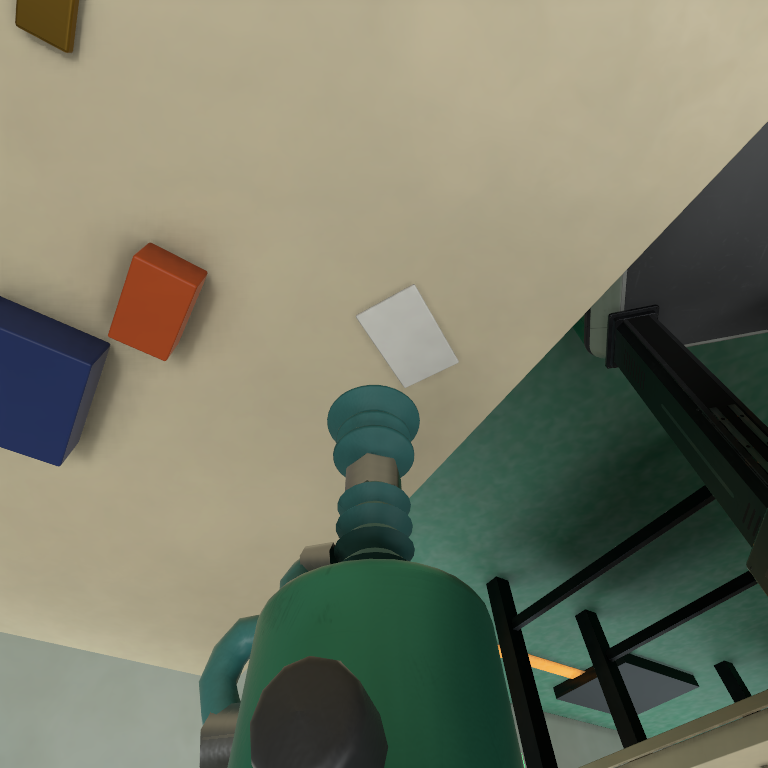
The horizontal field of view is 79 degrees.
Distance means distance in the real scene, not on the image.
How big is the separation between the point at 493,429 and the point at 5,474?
126.0cm

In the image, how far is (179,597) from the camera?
0.610 m

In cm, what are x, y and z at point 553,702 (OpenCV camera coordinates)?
(101.3, 190.3, 275.3)

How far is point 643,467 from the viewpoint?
1609 millimetres

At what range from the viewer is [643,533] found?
59.20 inches

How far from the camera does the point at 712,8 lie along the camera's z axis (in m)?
0.269

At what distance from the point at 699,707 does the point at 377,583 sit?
155.01 inches

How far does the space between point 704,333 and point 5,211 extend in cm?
118.3

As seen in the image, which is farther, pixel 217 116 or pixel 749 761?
pixel 749 761

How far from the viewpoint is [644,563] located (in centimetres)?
194.5

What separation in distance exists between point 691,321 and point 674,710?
3.093 m

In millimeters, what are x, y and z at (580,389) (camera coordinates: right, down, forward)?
(599, 17, 1405)

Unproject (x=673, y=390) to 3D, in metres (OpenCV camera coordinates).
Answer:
(0.496, 0.011, 0.789)

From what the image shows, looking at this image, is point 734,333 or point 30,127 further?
point 734,333

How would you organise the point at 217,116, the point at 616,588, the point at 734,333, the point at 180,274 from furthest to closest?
the point at 616,588, the point at 734,333, the point at 180,274, the point at 217,116

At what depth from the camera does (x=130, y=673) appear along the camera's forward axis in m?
1.856

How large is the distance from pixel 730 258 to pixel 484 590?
5.356ft

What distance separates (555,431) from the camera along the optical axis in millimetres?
1502

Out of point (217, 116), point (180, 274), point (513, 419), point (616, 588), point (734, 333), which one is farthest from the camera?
point (616, 588)

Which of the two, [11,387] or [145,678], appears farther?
[145,678]

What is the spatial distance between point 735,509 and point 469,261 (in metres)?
0.603

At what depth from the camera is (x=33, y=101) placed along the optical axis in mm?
287

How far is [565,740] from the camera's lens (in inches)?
108.68
